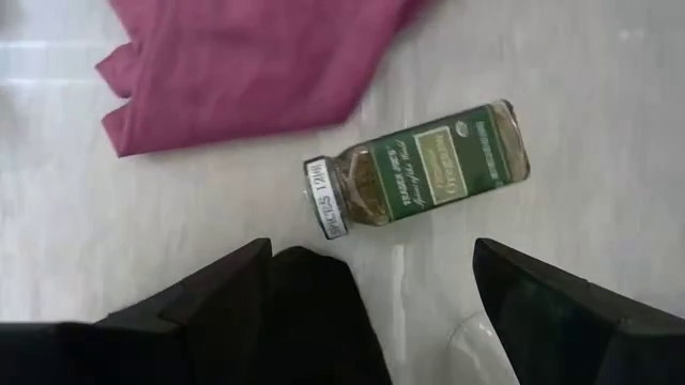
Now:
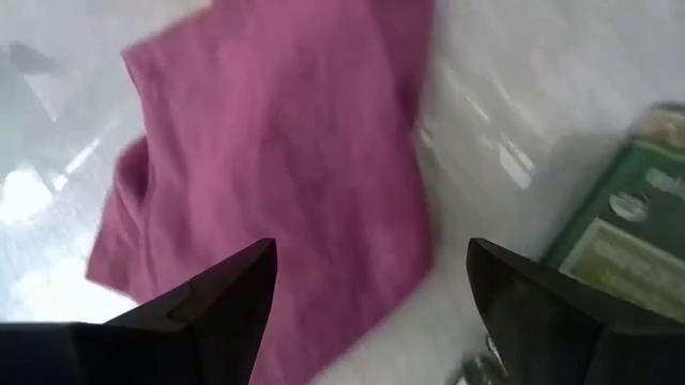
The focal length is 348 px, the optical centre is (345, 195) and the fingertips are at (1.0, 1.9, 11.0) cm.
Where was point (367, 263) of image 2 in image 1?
[314, 85]
